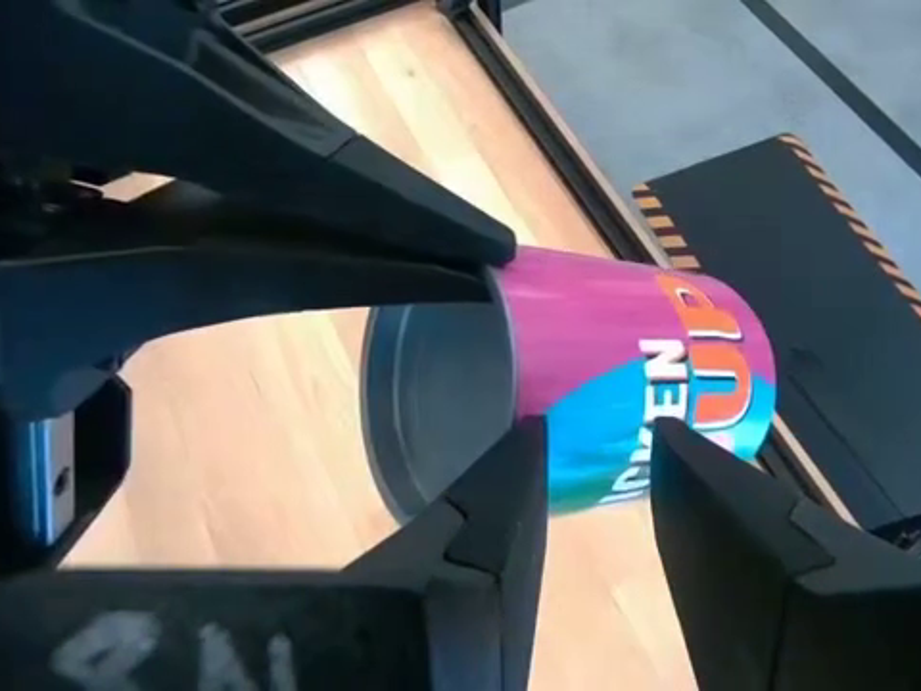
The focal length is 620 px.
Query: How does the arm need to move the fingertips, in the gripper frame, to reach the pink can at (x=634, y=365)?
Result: right by 0.01 metres; up by 0.01 metres; forward by 0.02 metres
